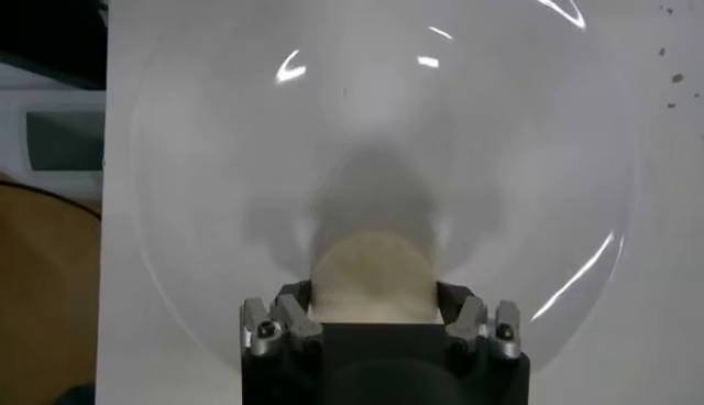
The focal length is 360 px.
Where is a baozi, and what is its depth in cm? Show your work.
Location: (371, 273)
Opposite edges: (311, 277), (435, 277)
Size in the image = 435 − 311 = 124 px
Real size ≈ 8.0 cm
Depth = focal length × real size / size in the image = 360 × 8.0 / 124 = 23.2 cm
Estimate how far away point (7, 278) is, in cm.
95.9
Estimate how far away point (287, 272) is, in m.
0.238
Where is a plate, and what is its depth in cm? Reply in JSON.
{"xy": [221, 165], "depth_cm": 23.6}
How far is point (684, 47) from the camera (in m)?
0.261
